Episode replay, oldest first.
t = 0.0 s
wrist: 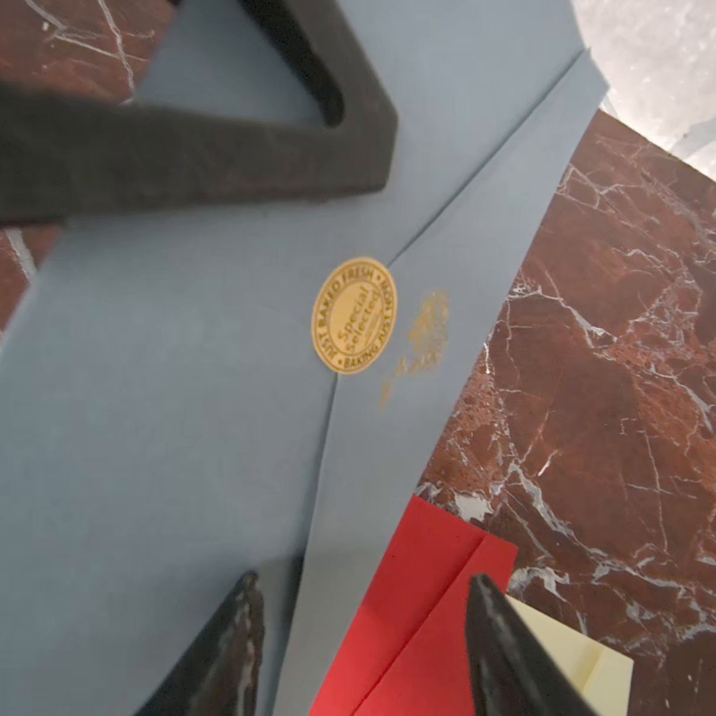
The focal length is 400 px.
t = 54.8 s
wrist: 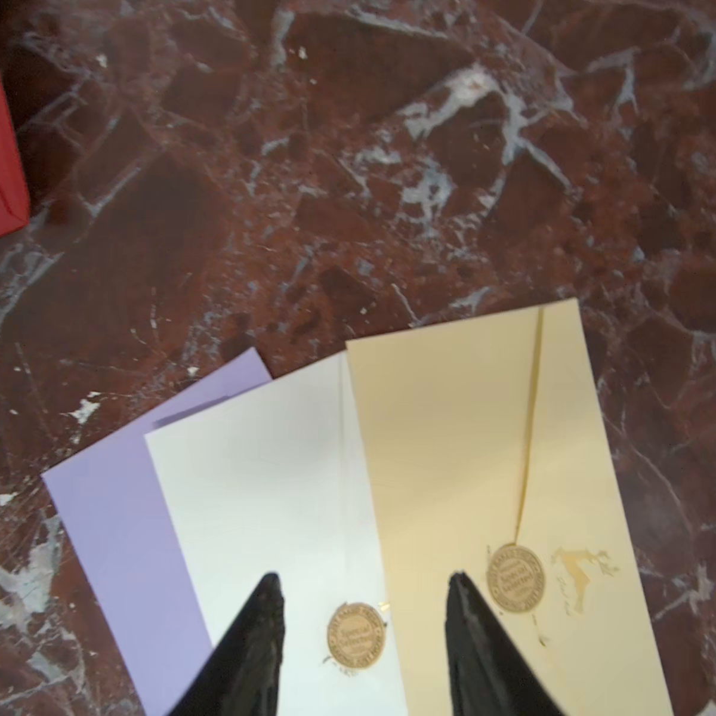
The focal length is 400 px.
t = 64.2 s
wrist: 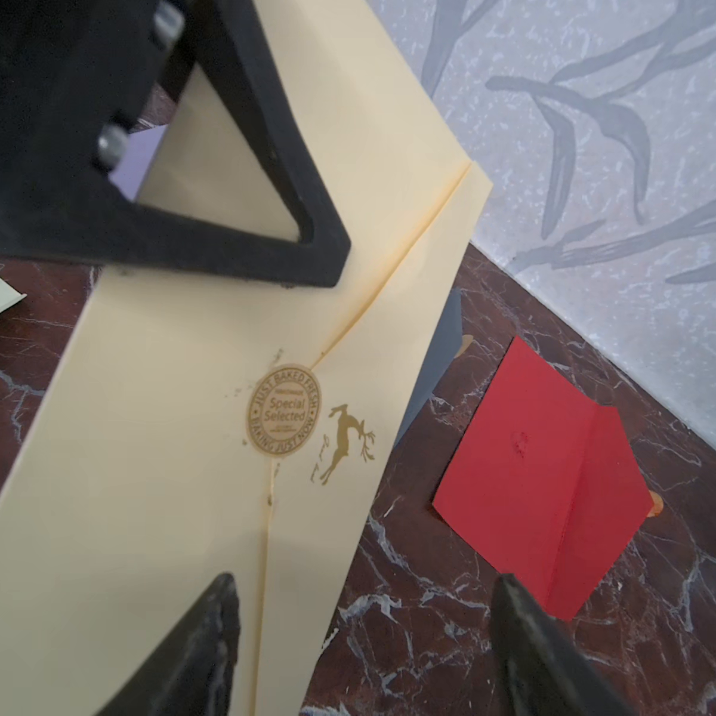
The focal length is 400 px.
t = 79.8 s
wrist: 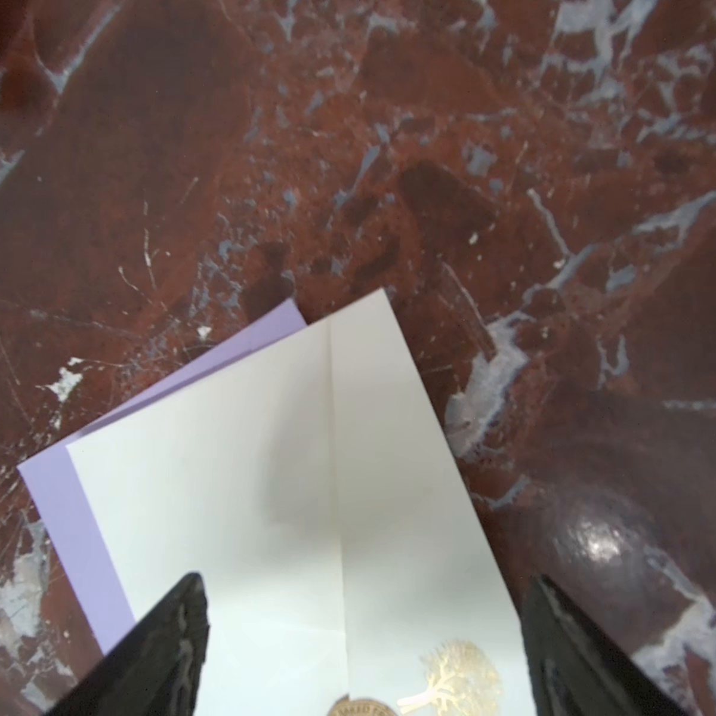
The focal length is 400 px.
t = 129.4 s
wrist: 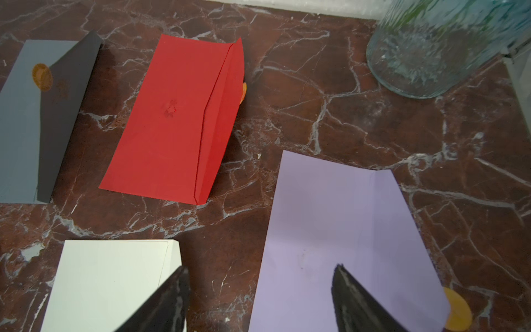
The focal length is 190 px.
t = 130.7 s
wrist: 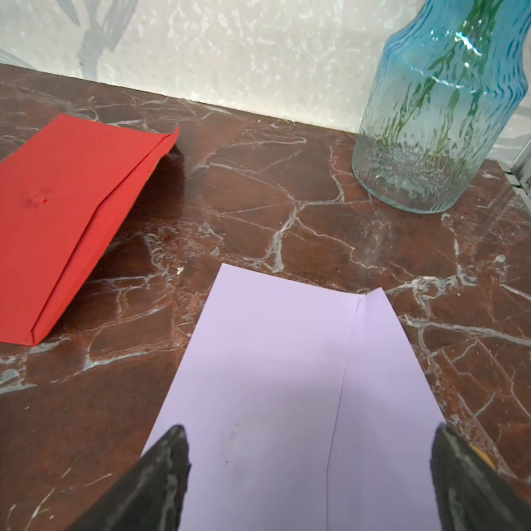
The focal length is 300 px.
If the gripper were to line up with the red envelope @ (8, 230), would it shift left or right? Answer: left
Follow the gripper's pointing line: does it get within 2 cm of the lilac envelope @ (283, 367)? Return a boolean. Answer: false
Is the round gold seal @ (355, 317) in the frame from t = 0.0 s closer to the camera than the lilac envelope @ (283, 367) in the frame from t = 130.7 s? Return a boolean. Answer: true
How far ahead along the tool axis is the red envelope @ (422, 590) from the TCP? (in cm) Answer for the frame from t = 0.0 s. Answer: 7.0
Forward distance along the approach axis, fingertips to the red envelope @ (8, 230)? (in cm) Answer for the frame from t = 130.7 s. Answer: 13.5
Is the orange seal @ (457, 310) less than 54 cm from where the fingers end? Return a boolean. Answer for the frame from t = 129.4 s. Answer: true
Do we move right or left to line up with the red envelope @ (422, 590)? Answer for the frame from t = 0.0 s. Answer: right
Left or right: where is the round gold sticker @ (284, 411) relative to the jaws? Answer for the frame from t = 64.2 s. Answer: left
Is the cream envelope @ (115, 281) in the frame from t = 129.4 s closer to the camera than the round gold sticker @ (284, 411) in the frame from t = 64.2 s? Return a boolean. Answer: false
